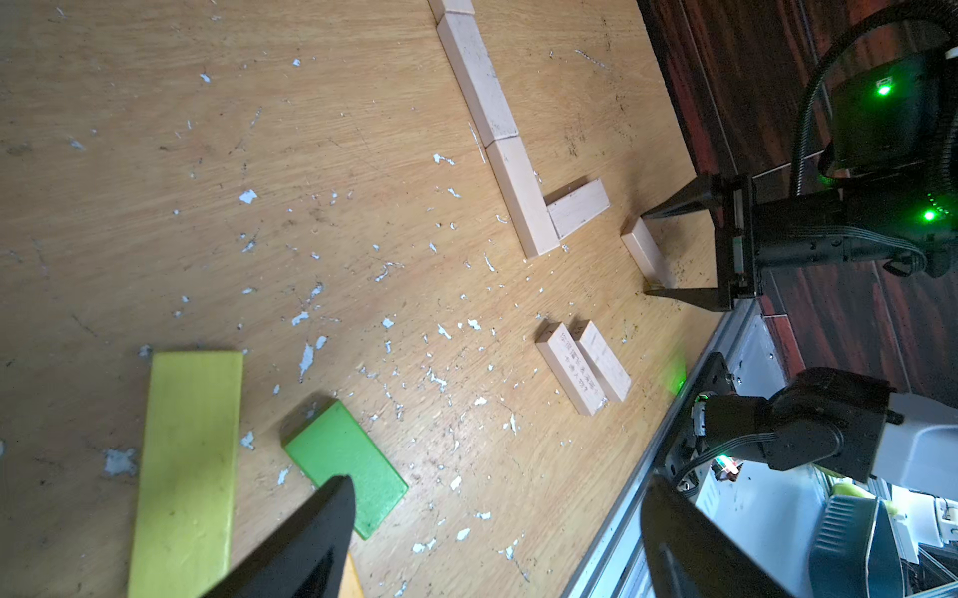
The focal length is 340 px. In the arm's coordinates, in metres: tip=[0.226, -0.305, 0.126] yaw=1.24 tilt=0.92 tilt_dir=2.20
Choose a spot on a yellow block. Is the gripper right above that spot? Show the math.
Yellow block: pixel (187, 468)
Where the gripper would land: (373, 447)
Error right in the picture ≈ -0.072 m
Error up in the picture ≈ -0.002 m
Picture right, in the arm's axes = (cos(yaw), sin(yaw)) = (cos(1.24), sin(1.24)) = (0.325, 0.946)
Picture up, in the arm's axes = (-sin(yaw), cos(yaw)) = (-0.946, 0.325)
Move = error right × picture right + error up × picture up = -0.072 × (0.325, 0.946) + (-0.002) × (-0.946, 0.325) = (-0.022, -0.069) m
New position = tip + move = (0.226, -0.305) + (-0.022, -0.069) = (0.204, -0.374) m
Length of the move = √((-0.022)² + (-0.069)²) = 0.072 m
Lined up (within 0.02 m)? 0.072 ≥ 0.02, so no
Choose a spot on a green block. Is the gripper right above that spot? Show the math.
Green block: pixel (331, 449)
Where the gripper would land: (373, 447)
Error right in the picture ≈ -0.020 m
Error up in the picture ≈ 0.000 m
Picture right, in the arm's axes = (cos(yaw), sin(yaw)) = (cos(1.24), sin(1.24)) = (0.325, 0.946)
Picture up, in the arm's axes = (-sin(yaw), cos(yaw)) = (-0.946, 0.325)
Move = error right × picture right + error up × picture up = -0.020 × (0.325, 0.946) + 0.000 × (-0.946, 0.325) = (-0.007, -0.019) m
New position = tip + move = (0.226, -0.305) + (-0.007, -0.019) = (0.219, -0.324) m
Length of the move = √((-0.007)² + (-0.019)²) = 0.02025 m
Lined up (within 0.02 m)? 0.02025 ≥ 0.02, so no
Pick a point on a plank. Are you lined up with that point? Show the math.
Plank: pixel (584, 204)
Where the gripper would land: (373, 447)
Error right in the picture ≈ 0.181 m
Error up in the picture ≈ 0.185 m
Picture right, in the arm's axes = (cos(yaw), sin(yaw)) = (cos(1.24), sin(1.24)) = (0.325, 0.946)
Picture up, in the arm's axes = (-sin(yaw), cos(yaw)) = (-0.946, 0.325)
Move = error right × picture right + error up × picture up = 0.181 × (0.325, 0.946) + 0.185 × (-0.946, 0.325) = (-0.116, 0.231) m
New position = tip + move = (0.226, -0.305) + (-0.116, 0.231) = (0.110, -0.074) m
Length of the move = √((-0.116)² + 0.231²) = 0.258 m
Lined up (within 0.02 m)? 0.258 ≥ 0.02, so no
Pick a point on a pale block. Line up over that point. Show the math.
Pale block: pixel (610, 372)
Where the gripper would land: (373, 447)
Error right in the picture ≈ 0.207 m
Error up in the picture ≈ 0.040 m
Picture right, in the arm's axes = (cos(yaw), sin(yaw)) = (cos(1.24), sin(1.24)) = (0.325, 0.946)
Picture up, in the arm's axes = (-sin(yaw), cos(yaw)) = (-0.946, 0.325)
Move = error right × picture right + error up × picture up = 0.207 × (0.325, 0.946) + 0.040 × (-0.946, 0.325) = (0.029, 0.209) m
New position = tip + move = (0.226, -0.305) + (0.029, 0.209) = (0.255, -0.096) m
Length of the move = √(0.029² + 0.209²) = 0.211 m
Lined up before the move (within 0.02 m)? 0.211 ≥ 0.02, so no
